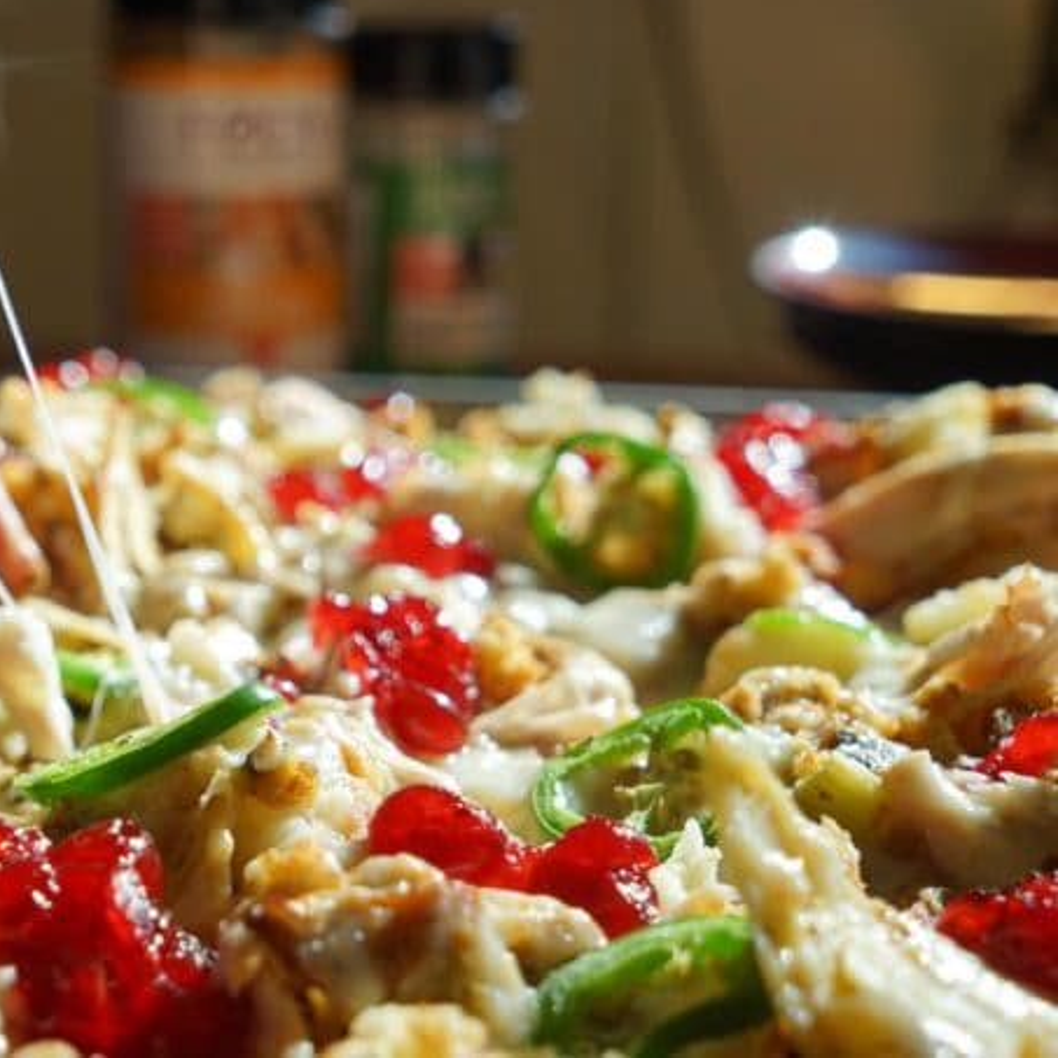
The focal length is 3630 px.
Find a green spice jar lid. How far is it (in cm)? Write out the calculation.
Pixel: (437, 61)
Opposite edges: (351, 61), (514, 64)
Span in pixels = √((514 − 351)² + (64 − 61)²) = 163 px
Real span ≈ 4.9 cm
Depth = focal length × real span / span in pixels = 3630 × 4.9 / 163 = 109.1 cm
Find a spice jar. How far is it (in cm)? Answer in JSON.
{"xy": [230, 155], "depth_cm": 105.1}
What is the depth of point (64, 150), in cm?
141.4
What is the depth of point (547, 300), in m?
1.432
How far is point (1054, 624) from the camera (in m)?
0.692
